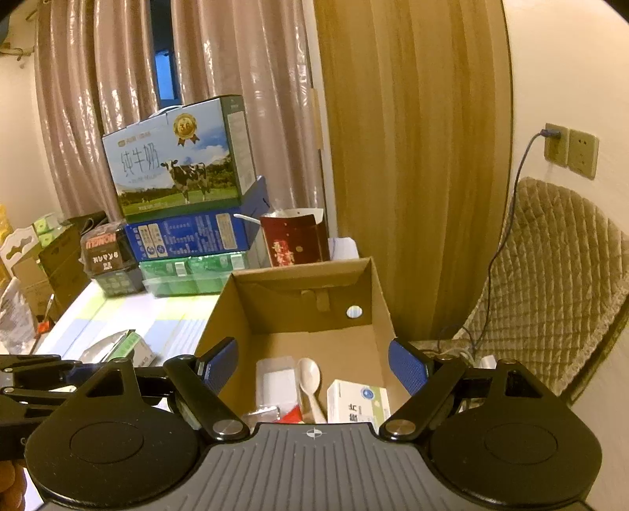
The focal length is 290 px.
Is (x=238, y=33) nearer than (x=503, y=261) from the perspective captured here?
No

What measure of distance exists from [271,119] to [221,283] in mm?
1072

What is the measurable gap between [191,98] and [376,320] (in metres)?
1.449

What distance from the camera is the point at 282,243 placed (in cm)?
51.8

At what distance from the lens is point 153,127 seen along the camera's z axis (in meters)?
0.420

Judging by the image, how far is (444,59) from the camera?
509 millimetres

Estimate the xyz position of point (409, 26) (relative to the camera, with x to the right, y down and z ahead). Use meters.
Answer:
(0.218, -0.559, 0.470)

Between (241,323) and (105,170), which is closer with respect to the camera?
(241,323)

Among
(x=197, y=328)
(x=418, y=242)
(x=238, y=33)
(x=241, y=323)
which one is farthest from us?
(x=238, y=33)

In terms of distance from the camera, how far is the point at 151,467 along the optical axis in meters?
0.040

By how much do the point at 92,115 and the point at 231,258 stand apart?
1.545 metres

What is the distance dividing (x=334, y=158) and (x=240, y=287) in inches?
15.45

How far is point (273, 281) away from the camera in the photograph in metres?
0.433

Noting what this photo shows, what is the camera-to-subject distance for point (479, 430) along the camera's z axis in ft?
0.166

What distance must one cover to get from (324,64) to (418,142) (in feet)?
0.937

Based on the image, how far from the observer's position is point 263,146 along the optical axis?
1.416m

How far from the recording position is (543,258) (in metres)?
0.498

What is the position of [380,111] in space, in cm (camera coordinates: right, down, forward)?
(15.2, -36.7, 58.9)

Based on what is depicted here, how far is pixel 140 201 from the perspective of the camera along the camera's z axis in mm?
503

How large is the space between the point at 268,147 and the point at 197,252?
1038 mm

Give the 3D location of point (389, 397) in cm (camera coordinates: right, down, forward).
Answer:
(9.3, 15.2, 32.8)

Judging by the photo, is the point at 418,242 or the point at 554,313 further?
the point at 418,242

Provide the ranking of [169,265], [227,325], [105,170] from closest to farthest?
[227,325], [169,265], [105,170]
